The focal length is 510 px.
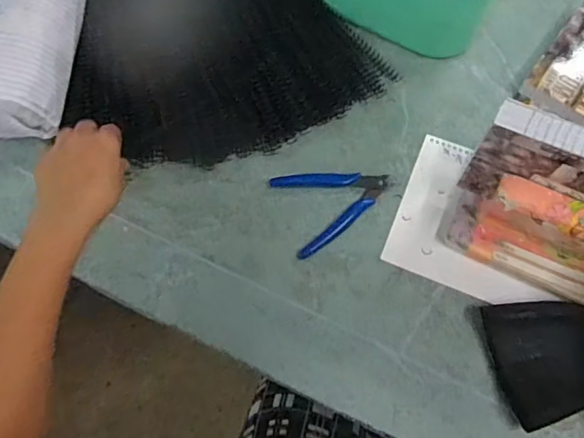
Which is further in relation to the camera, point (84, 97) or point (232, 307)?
point (84, 97)

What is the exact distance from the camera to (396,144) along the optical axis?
20.87 inches

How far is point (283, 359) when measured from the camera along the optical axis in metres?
0.47

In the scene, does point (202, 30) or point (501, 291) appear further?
point (202, 30)

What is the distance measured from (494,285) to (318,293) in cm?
16.8

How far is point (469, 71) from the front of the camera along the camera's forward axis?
549 mm

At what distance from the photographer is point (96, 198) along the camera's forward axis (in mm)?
425

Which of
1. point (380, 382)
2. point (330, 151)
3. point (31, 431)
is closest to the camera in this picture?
point (31, 431)

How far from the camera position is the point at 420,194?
0.51 metres

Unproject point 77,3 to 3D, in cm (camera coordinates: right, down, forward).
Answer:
(-23.7, -23.9, 55.8)

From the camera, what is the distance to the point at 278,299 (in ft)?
1.61

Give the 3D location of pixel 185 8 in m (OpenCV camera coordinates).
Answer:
(-0.120, -0.237, 0.559)

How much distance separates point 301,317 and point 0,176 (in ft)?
1.16

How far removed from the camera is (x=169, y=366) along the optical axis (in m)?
1.41

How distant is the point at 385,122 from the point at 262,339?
25.6 centimetres

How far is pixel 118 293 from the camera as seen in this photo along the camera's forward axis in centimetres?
50.9

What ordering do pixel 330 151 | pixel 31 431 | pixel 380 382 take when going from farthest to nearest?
pixel 330 151 → pixel 380 382 → pixel 31 431

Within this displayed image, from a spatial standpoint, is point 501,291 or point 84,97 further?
point 84,97

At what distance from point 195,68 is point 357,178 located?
21.2cm

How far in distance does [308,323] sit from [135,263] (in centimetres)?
18.1

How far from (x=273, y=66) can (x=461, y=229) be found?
0.847ft

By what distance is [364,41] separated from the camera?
0.56 metres

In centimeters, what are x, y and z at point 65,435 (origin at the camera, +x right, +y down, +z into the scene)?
(-55.9, 53.2, 137.4)
